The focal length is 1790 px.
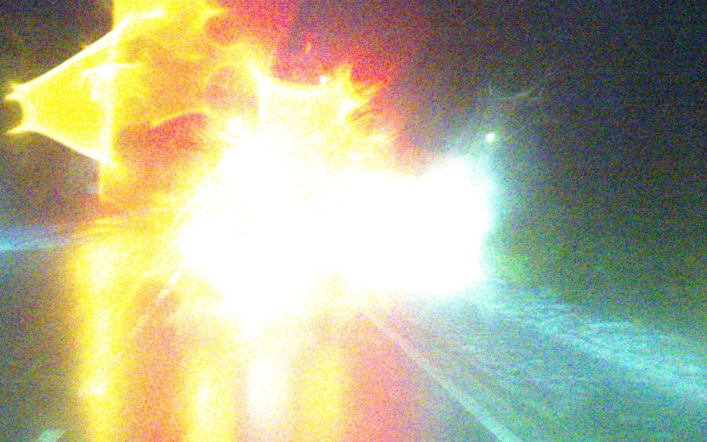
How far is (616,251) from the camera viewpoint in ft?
88.7

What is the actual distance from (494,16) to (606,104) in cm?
768

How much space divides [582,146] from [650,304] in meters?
9.31

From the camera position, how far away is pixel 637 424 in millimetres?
12039

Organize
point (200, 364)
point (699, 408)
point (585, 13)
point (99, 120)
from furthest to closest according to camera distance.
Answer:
point (99, 120)
point (585, 13)
point (200, 364)
point (699, 408)

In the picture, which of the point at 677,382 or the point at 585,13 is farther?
the point at 585,13

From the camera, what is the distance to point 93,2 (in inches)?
2705

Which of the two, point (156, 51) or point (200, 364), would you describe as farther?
point (156, 51)

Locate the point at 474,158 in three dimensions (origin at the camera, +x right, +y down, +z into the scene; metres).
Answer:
(2.13, -1.09, 31.79)

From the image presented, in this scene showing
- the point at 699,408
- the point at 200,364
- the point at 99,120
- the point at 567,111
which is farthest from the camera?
the point at 99,120

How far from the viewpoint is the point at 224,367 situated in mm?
19848

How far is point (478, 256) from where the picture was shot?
104ft

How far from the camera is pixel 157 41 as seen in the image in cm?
6957

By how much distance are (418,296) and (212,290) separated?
40.1 ft

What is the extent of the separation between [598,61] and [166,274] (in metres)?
21.6

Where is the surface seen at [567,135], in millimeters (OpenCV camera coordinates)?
(3798, -1516, 31997)

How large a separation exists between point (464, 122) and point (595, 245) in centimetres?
460

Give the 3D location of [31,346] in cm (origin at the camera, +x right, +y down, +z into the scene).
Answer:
(-564, 217, 3121)

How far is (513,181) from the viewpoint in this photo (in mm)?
31675

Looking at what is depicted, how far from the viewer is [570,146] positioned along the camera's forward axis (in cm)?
3169

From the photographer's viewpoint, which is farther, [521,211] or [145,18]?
[145,18]

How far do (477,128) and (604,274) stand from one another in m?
5.50

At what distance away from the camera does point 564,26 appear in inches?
1503
